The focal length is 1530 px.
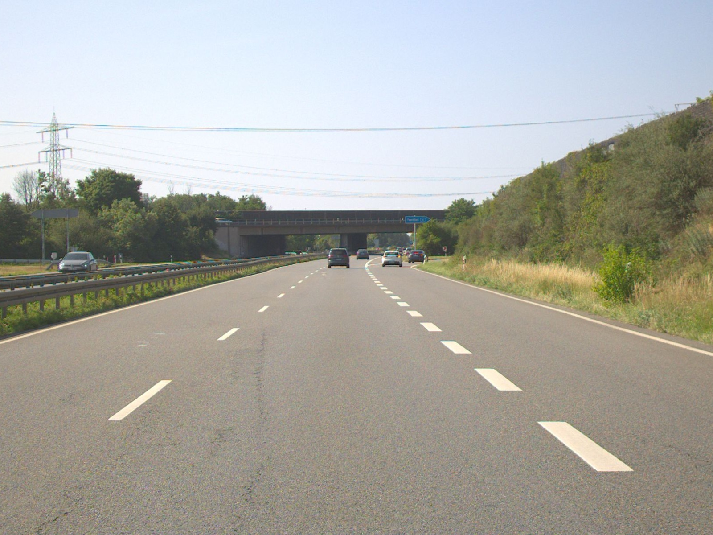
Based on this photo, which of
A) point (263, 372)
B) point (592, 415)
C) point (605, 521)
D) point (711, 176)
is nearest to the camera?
point (605, 521)

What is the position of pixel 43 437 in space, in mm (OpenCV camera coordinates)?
(-2565, 1378, 12495)

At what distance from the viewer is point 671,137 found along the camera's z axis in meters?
55.7

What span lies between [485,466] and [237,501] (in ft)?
7.41

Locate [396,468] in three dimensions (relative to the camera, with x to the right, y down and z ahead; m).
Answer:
(0.28, 1.39, 10.64)

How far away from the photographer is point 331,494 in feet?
31.2

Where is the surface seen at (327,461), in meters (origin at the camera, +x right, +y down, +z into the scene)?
(-0.21, 1.38, 10.95)

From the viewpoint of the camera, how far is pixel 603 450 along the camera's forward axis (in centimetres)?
1174

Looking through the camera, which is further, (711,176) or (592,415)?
(711,176)

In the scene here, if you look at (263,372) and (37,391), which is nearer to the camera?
(37,391)

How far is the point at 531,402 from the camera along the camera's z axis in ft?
50.6

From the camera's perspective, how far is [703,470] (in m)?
10.7

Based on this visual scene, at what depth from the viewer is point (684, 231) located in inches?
1940

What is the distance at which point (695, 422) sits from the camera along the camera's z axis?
1369 centimetres

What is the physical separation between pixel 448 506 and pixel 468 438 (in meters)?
3.40

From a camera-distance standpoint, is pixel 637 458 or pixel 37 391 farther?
pixel 37 391

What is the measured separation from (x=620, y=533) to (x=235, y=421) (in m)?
6.00

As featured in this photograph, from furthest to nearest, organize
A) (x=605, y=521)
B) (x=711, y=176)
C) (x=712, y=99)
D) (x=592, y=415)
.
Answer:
(x=712, y=99) > (x=711, y=176) > (x=592, y=415) > (x=605, y=521)

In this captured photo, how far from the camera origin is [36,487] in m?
9.83

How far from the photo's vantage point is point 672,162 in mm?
50629

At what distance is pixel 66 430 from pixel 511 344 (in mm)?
13351

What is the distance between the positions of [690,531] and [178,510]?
9.65 ft

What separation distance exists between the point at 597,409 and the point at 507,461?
374 centimetres
